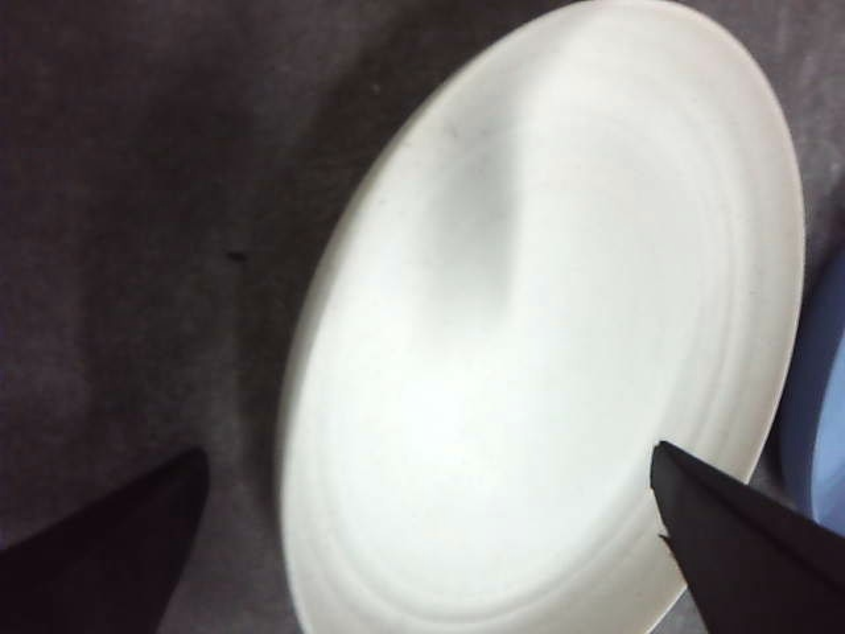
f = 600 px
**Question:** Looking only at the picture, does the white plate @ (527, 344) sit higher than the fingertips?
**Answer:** yes

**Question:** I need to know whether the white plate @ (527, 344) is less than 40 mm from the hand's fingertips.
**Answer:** no

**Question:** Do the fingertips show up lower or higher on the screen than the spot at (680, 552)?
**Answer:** higher

